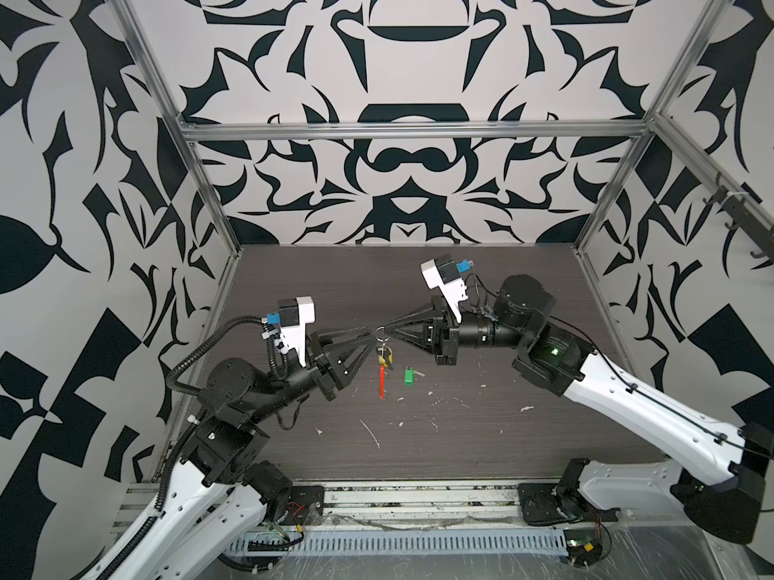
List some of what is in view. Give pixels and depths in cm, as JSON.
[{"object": "white slotted cable duct", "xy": [238, 541], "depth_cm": 71.6}, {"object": "aluminium front rail", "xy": [386, 502], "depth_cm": 76.1}]
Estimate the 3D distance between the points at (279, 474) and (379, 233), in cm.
78.2
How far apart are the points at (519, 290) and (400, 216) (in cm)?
75.2
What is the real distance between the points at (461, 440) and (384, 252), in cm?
65.1
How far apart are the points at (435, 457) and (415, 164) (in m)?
0.767
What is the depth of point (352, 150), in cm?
101.6
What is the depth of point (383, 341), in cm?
54.8
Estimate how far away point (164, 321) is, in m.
0.912
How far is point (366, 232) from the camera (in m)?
1.235
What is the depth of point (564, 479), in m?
0.684
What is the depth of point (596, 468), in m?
0.635
